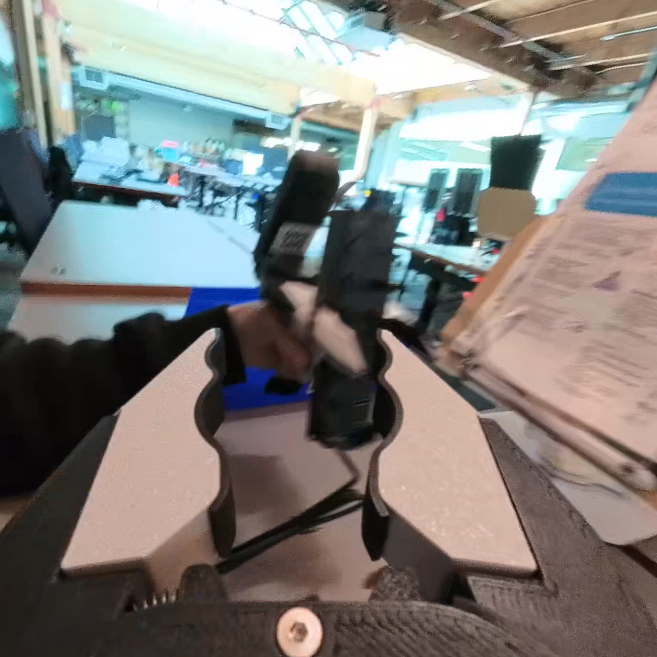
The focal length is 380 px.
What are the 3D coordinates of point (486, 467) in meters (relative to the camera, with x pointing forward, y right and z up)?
(0.078, 0.032, -0.029)

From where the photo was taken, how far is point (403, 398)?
0.097m

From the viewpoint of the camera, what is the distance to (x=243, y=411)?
0.481 meters

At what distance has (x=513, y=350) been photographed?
1.527ft

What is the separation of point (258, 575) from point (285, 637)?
0.283 meters

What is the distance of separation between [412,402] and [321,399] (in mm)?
180

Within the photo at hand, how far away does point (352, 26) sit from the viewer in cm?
507.2

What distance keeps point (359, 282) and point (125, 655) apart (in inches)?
9.45

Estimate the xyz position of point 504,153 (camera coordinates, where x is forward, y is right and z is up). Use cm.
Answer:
(195.5, 80.7, 79.3)

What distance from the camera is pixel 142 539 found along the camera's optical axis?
5.9cm

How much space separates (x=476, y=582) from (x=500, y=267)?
1.757 ft

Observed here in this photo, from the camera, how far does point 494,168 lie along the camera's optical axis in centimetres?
203.1

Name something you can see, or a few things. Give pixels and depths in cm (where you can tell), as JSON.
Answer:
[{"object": "black cable", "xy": [287, 532]}, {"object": "hub", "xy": [354, 263], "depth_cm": 26.3}]

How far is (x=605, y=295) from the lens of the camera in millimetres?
433

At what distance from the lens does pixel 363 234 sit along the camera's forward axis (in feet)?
0.856
